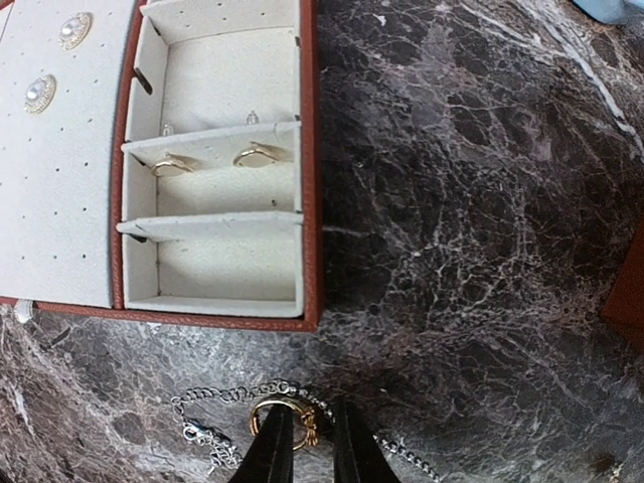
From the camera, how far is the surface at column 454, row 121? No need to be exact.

0.10 m

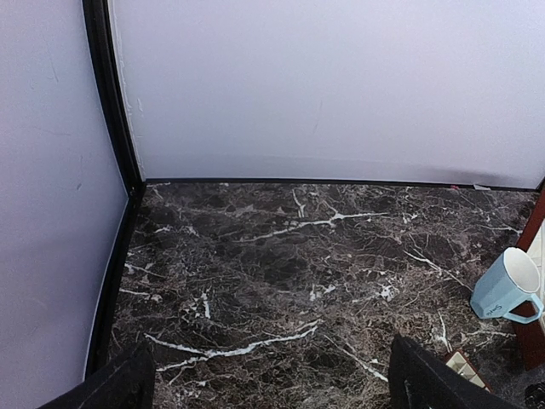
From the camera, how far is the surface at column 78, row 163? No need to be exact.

0.36 m

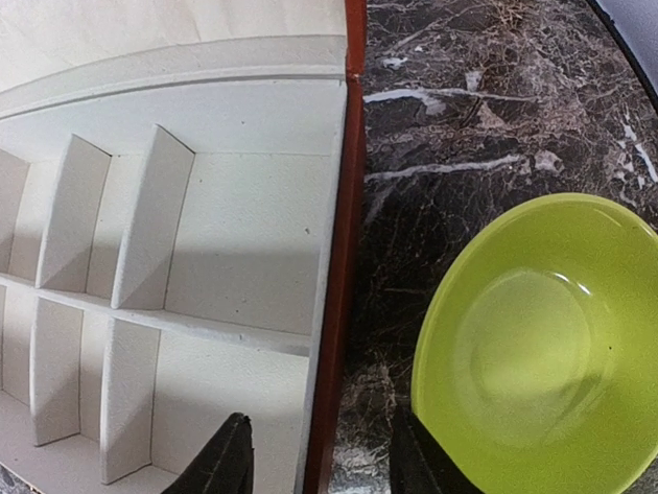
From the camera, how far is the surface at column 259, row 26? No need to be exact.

0.11 m

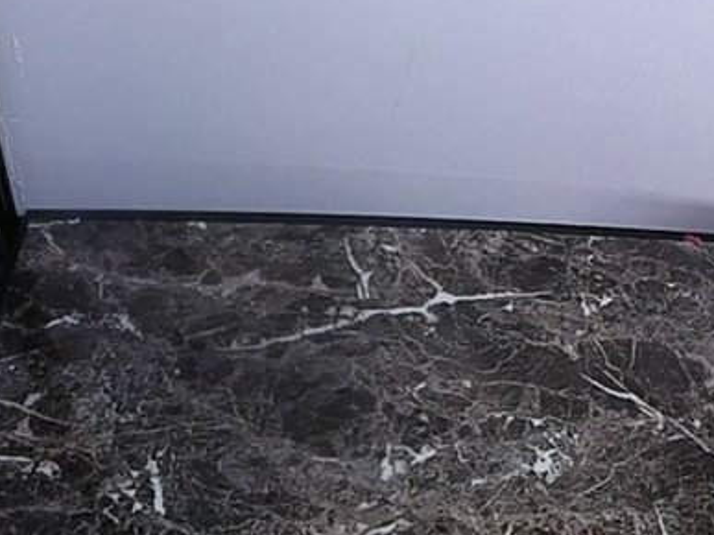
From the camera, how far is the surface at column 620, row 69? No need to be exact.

0.53 m

